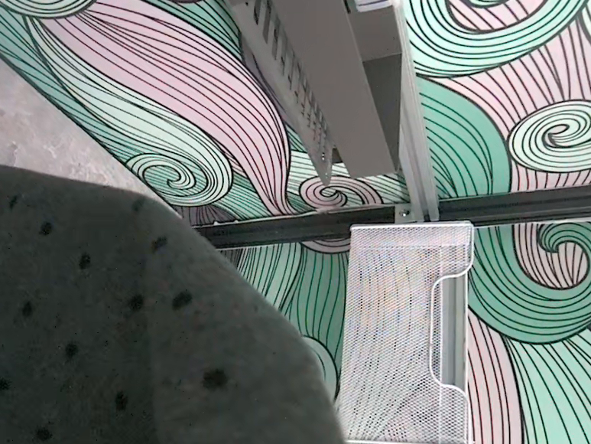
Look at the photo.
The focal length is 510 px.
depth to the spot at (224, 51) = 0.553 m
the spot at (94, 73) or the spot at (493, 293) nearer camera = The spot at (94, 73)
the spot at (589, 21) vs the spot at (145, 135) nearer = The spot at (589, 21)
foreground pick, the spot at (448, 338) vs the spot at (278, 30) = The spot at (278, 30)
